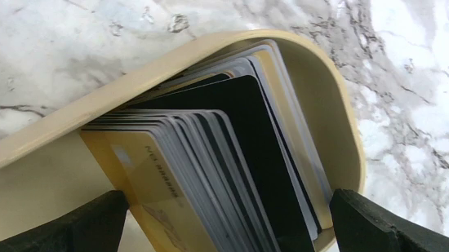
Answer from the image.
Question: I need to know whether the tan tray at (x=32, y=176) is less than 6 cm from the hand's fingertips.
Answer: No.

